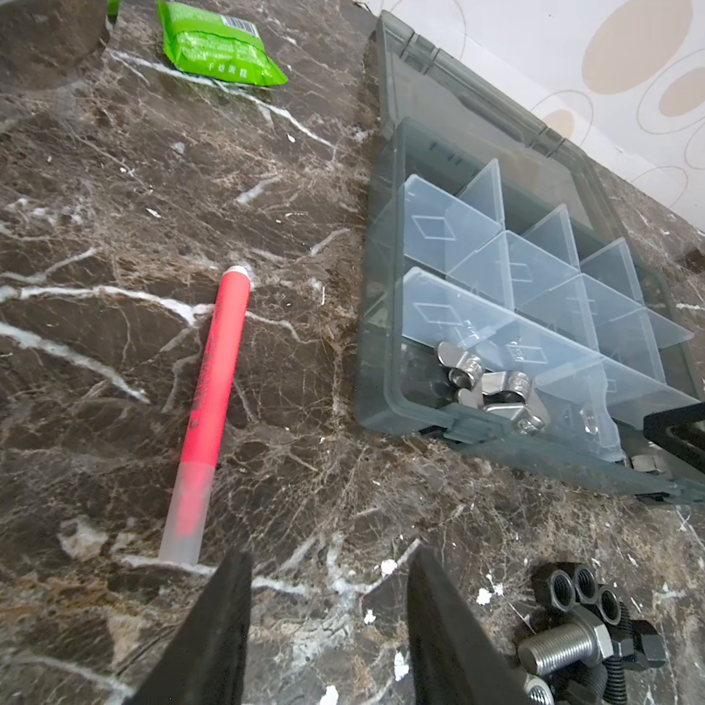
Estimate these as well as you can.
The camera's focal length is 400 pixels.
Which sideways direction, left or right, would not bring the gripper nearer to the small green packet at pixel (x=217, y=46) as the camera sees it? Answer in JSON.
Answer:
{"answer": "right"}
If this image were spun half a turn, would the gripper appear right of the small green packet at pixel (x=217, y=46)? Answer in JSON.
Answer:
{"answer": "no"}
